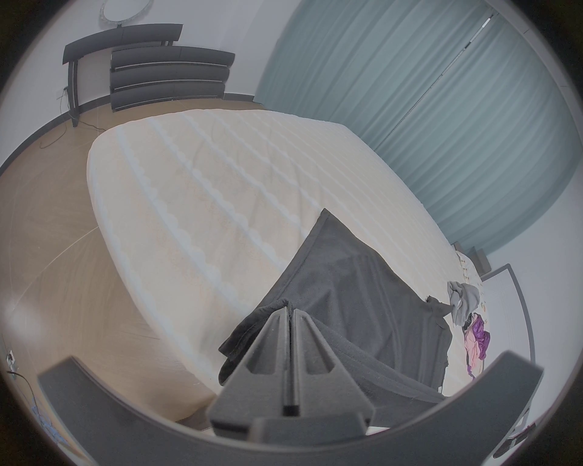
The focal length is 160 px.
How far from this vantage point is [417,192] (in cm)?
125.0

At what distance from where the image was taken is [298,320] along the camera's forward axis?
3.19 inches

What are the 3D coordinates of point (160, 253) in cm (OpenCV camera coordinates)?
(-15.1, 2.3, 14.9)

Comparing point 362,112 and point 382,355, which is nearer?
point 382,355

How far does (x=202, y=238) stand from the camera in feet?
0.59

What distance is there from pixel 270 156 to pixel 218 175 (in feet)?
0.48

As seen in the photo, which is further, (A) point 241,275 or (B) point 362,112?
(B) point 362,112

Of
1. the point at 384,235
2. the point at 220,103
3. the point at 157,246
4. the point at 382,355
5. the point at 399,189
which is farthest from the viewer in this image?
the point at 220,103

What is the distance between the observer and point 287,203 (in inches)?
11.10

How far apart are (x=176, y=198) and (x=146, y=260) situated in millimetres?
93

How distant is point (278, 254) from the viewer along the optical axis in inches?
8.73

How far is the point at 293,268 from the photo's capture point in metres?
0.22

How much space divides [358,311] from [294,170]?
1.029 ft

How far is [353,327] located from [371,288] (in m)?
0.09

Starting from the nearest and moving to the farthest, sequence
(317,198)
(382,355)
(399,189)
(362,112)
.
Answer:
1. (382,355)
2. (317,198)
3. (399,189)
4. (362,112)

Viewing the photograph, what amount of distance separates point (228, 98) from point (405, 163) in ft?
6.93

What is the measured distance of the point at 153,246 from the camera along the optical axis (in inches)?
5.85

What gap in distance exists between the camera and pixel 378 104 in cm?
105.3

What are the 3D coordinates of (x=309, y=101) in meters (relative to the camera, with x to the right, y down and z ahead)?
(0.198, -1.414, 1.388)

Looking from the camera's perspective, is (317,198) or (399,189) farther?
(399,189)

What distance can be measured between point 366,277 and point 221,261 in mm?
248

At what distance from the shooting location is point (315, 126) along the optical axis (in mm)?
660

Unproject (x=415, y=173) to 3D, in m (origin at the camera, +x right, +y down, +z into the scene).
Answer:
(1.167, -0.559, 1.180)
